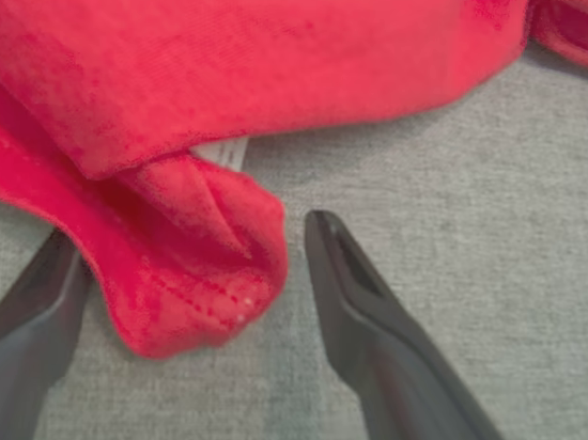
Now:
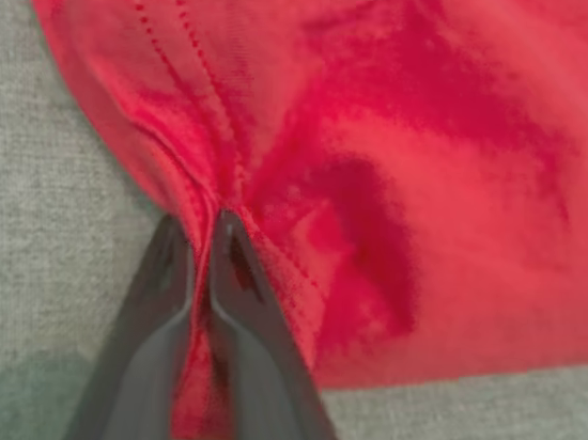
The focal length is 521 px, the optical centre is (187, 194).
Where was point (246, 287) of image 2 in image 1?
on the gripper
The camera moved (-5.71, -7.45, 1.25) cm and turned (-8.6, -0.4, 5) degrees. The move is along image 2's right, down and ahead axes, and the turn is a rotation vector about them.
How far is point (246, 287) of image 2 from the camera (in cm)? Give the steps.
Match in image 1: it moves with the camera, so can't triangulate
Depth ≈ 8.1 cm
